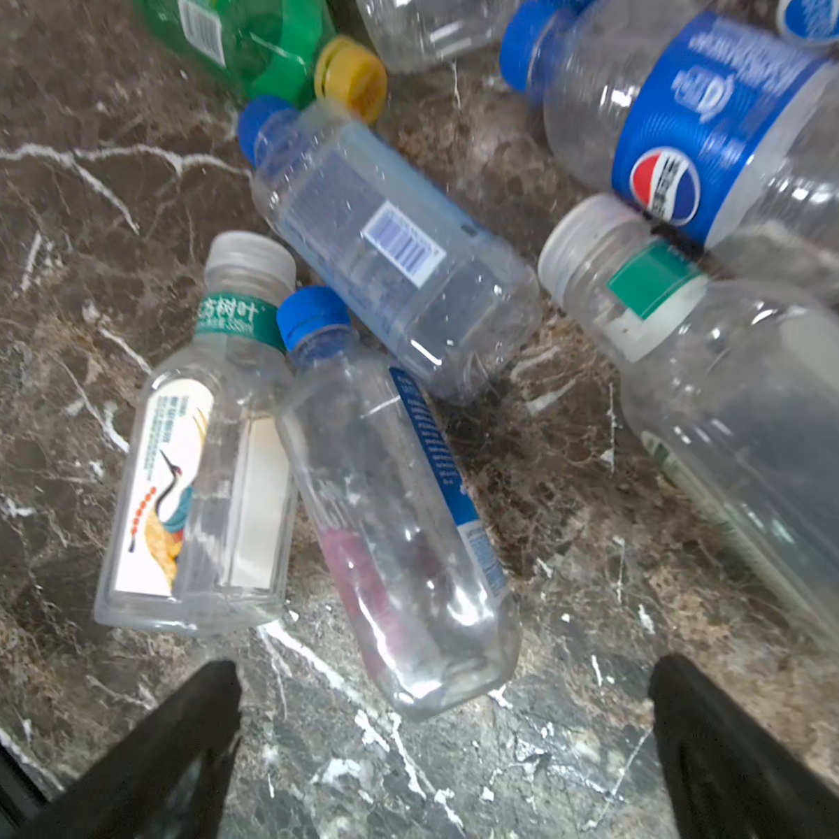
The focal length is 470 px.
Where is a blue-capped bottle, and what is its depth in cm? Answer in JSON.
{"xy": [411, 557], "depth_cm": 15.7}
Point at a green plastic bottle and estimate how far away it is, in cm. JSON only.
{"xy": [266, 45], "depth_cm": 21.8}
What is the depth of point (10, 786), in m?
0.264
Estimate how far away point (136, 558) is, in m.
0.175
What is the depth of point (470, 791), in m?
0.193
